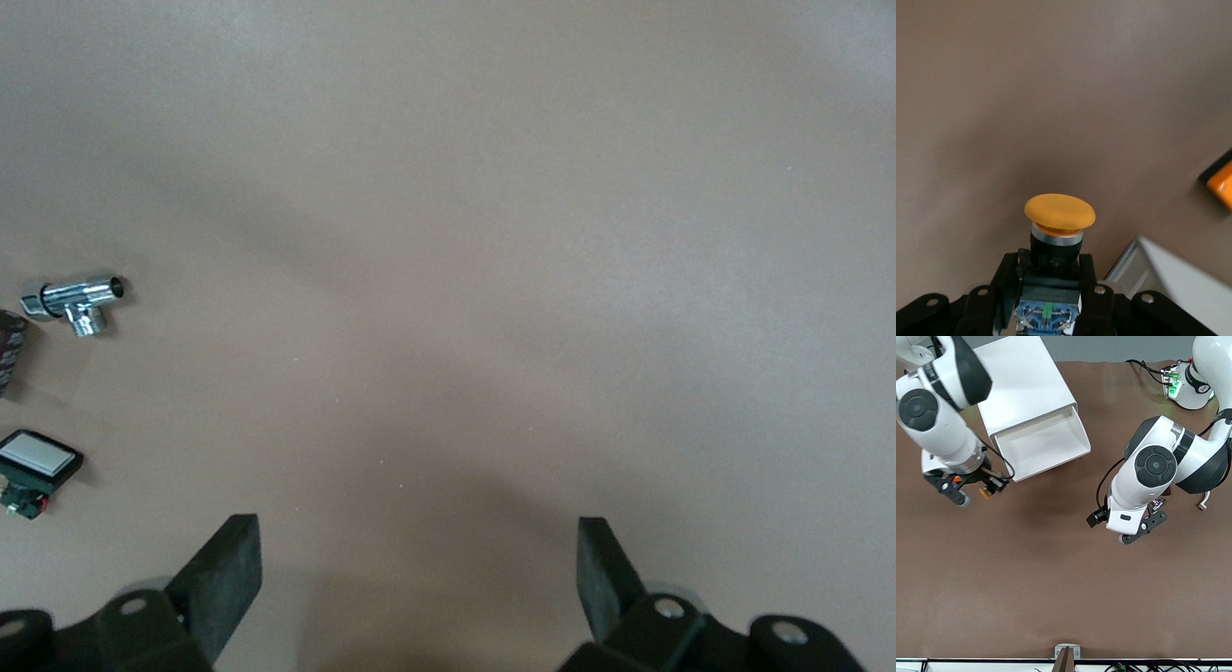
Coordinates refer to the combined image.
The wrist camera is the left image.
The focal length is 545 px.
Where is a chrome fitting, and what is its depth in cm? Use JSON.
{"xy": [79, 303], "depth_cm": 35.9}
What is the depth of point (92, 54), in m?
0.334
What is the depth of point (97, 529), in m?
0.427
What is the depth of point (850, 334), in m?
0.400
